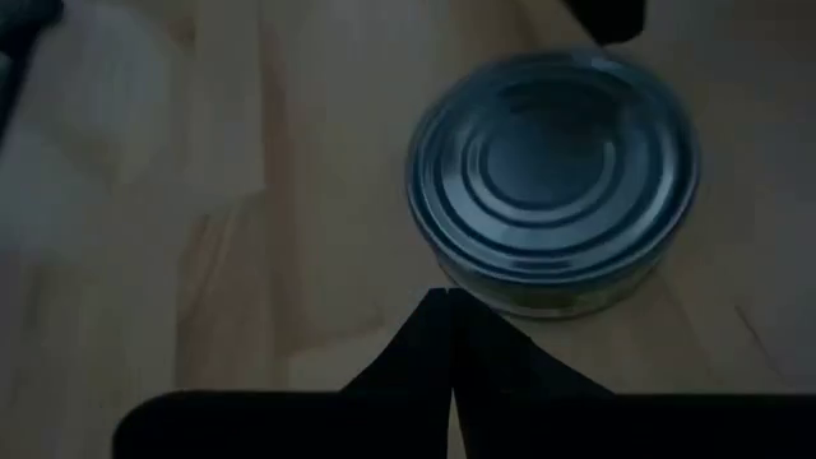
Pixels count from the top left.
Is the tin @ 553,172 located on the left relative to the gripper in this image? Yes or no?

No

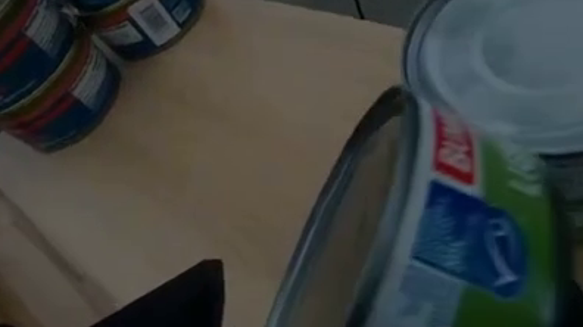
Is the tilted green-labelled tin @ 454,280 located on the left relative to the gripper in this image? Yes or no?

No

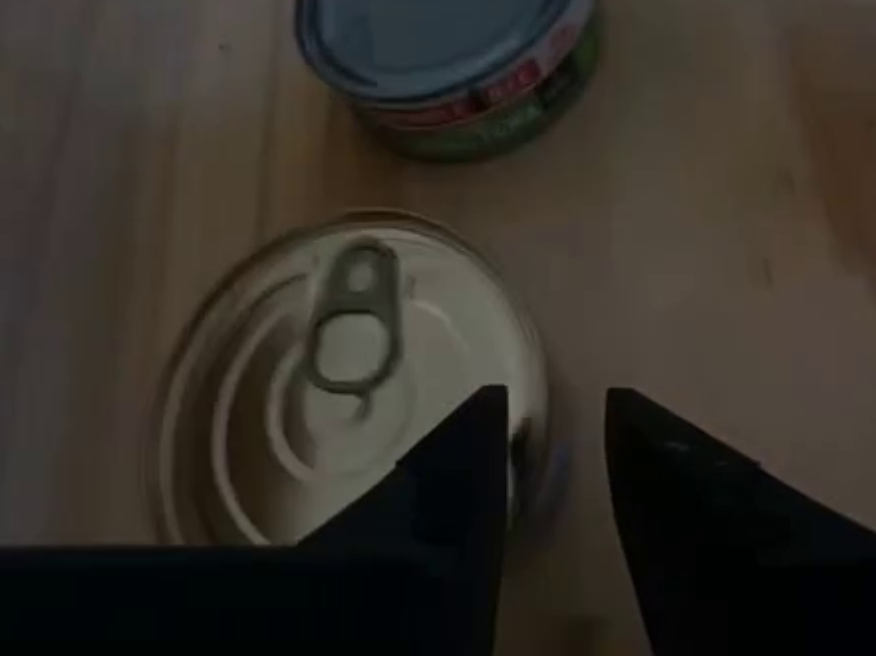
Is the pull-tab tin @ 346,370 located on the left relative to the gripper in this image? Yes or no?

Yes

